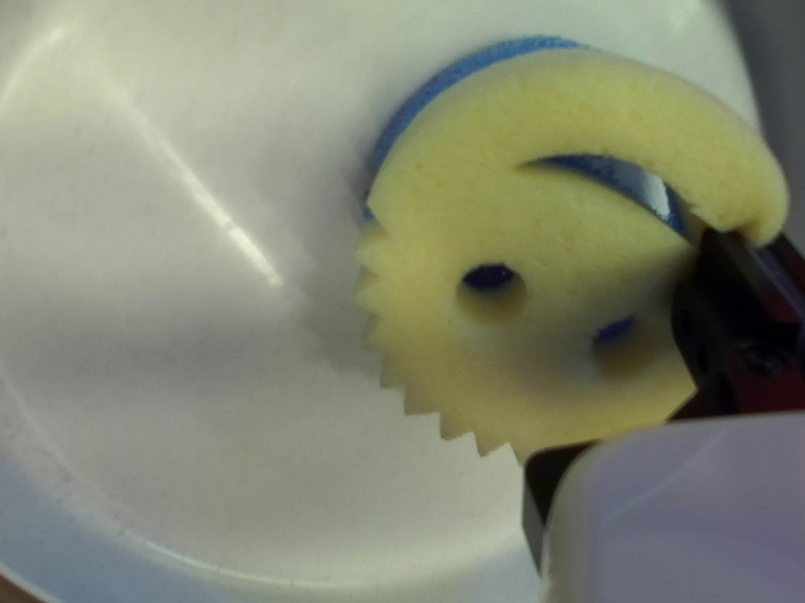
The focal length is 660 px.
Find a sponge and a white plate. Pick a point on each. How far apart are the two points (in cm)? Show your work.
Sponge: at (548, 211), depth: about 13.9 cm
White plate: at (150, 379), depth: about 17.7 cm
Gap across the image: about 11.0 cm
Depth gap = 17.7 - 13.9 = 3.8 cm
Total distance = sqrt(gap across the image^2 + depth gap^2) = sqrt(11.0^2 + 3.8^2) = 11.6 cm
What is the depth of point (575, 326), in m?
0.154
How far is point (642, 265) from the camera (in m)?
0.146
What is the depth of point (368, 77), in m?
0.160
